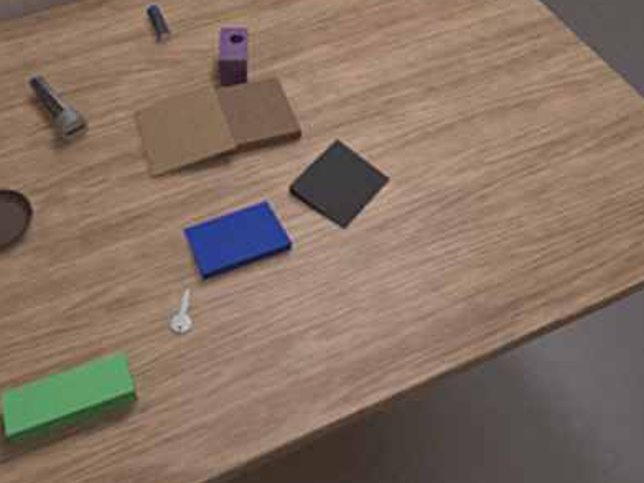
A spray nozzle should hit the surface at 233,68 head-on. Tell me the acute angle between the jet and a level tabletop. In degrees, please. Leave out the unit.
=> 1
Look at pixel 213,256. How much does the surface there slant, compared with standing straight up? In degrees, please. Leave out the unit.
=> 78
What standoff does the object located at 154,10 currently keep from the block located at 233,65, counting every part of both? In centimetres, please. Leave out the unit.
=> 7.9
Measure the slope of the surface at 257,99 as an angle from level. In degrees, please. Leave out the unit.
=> 0
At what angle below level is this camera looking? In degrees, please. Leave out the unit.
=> 58
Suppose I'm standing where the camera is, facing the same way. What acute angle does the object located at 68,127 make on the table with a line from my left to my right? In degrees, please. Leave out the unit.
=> 50
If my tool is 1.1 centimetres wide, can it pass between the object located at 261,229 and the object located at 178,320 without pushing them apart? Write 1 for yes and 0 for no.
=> 1
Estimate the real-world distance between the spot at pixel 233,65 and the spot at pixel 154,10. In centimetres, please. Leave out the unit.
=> 18.3
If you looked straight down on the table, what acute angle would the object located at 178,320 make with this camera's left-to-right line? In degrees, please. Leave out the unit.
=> 85
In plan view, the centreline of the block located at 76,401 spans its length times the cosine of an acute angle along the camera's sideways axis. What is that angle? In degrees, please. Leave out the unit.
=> 24
